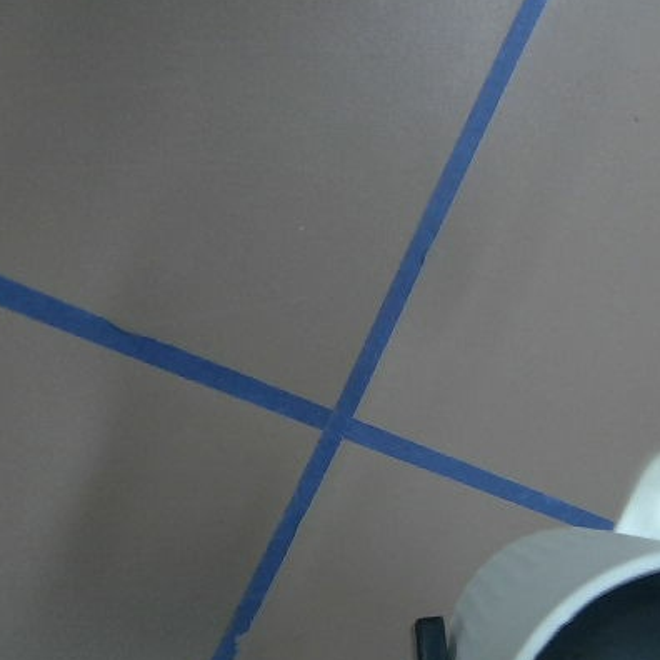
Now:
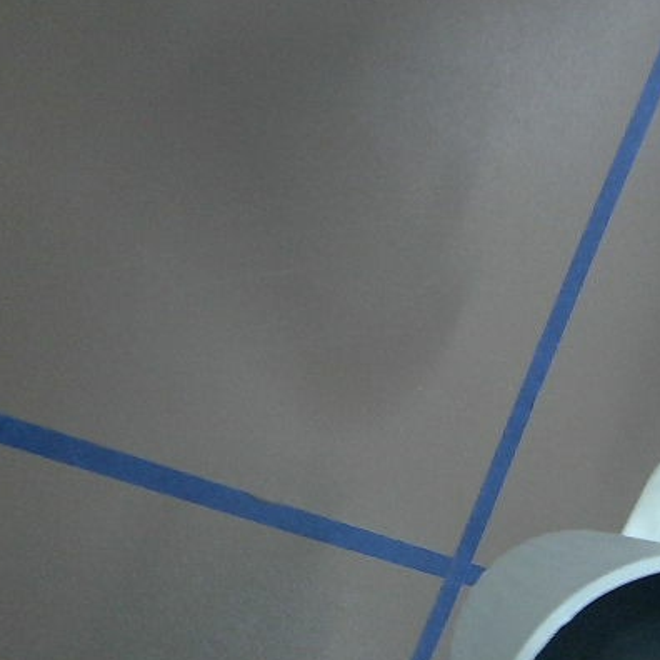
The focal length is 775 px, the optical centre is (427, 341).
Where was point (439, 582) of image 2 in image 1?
[316, 434]
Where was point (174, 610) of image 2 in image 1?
[21, 438]
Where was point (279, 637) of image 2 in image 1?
[139, 477]
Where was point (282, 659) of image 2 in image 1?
[142, 500]
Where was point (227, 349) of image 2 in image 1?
[81, 159]
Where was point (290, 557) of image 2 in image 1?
[152, 393]
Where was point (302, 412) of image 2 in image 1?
[166, 238]
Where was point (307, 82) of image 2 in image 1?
out of view
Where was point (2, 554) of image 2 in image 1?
out of view
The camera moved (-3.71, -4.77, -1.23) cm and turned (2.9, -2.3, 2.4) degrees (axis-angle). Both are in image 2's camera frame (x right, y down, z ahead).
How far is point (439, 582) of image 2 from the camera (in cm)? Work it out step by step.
In image 1: (316, 434)
Lens distortion: small
Corrected for the turn = (316, 434) rotated by (-2.9, 2.3, -2.4) degrees = (352, 477)
Parallax in y = 477 - 582 = -105 px
Pixels from centre = 477 - 341 = 136 px
Depth = (focal length * move down - pixels from centre * move ahead) / parallax = (775 * (-4.77) - 136 * (-1.23)) / (-105) = (-3696.75 - (-167.28)) / (-105) = -3529.47 / (-105) = 33.6 cm
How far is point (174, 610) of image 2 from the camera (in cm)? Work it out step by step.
In image 1: (21, 438)
Lens distortion: small
Corrected for the turn = (21, 438) rotated by (-2.9, 2.3, -2.4) degrees = (62, 492)
Parallax in y = 492 - 610 = -118 px
Pixels from centre = 492 - 341 = 151 px
Depth = (focal length * move down - pixels from centre * move ahead) / parallax = (775 * (-4.77) - 151 * (-1.23)) / (-118) = (-3696.75 - (-185.73)) / (-118) = -3511.02 / (-118) = 29.8 cm
